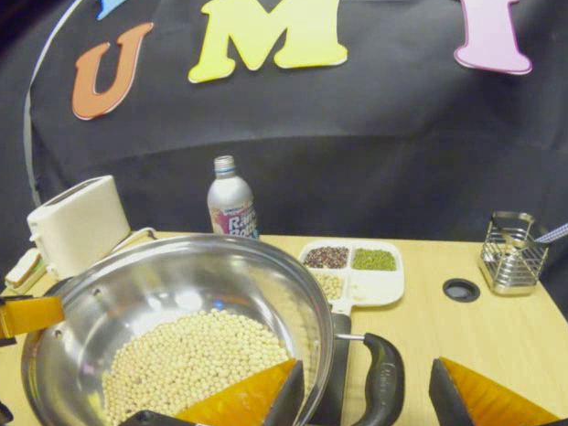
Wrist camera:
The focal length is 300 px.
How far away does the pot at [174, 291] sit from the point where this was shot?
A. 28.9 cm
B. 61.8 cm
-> A
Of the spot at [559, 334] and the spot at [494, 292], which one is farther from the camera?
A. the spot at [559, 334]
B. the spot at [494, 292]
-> B
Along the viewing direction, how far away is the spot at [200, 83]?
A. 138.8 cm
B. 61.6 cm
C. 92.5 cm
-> B
